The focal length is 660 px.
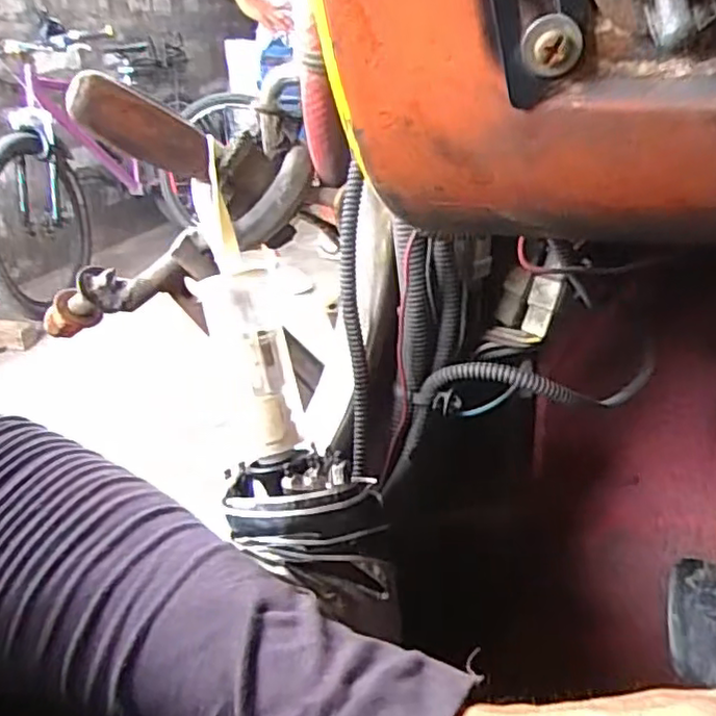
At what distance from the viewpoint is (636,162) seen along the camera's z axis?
155 mm

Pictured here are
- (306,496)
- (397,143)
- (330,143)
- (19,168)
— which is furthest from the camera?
(19,168)

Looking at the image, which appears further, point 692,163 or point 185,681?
point 185,681

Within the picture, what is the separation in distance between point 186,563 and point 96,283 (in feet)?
0.817

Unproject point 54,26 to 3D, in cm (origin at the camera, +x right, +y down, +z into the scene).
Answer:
(-113.4, -123.9, 247.5)

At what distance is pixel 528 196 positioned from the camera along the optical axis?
17.9 cm

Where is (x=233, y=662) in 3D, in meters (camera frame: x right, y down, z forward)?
(-0.037, 0.090, 0.195)

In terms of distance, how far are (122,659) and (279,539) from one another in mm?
84

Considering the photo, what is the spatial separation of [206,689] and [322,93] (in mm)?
232

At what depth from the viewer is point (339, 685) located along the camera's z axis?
0.186 m

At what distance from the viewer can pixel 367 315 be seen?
1.086 ft

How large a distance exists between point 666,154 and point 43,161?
280.8 cm

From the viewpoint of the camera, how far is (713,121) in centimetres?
14.0

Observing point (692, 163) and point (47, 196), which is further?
point (47, 196)

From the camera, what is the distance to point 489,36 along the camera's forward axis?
15.0 cm

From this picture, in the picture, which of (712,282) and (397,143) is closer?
(397,143)

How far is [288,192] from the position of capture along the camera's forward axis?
1.054ft

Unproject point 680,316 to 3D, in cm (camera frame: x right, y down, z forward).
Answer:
(24.9, -3.2, 51.2)

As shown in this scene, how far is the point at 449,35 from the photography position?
6.00 inches

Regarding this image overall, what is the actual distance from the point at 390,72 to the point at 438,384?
191 mm

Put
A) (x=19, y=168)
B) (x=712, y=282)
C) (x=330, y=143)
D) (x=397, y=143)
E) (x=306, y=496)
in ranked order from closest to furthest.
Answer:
(x=397, y=143), (x=306, y=496), (x=330, y=143), (x=712, y=282), (x=19, y=168)

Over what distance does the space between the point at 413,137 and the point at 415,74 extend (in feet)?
0.060

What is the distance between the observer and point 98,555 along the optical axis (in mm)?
232
